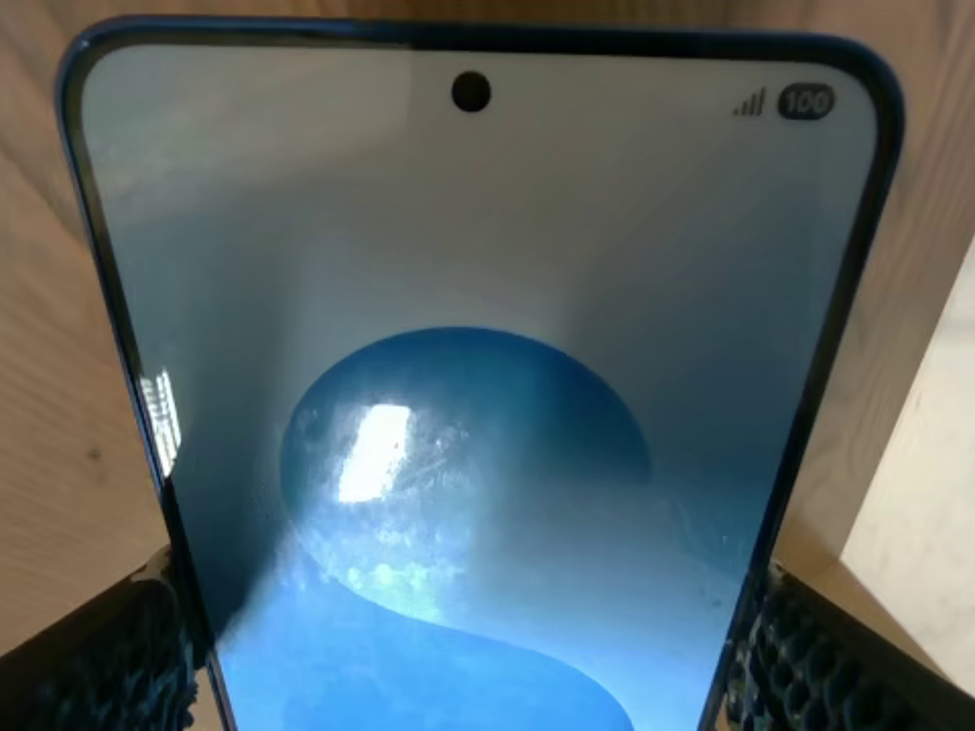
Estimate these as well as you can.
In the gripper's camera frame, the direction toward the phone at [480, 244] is up.
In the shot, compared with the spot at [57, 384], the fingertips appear lower.
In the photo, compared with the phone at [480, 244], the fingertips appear lower.
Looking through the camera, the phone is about 7 centimeters away.
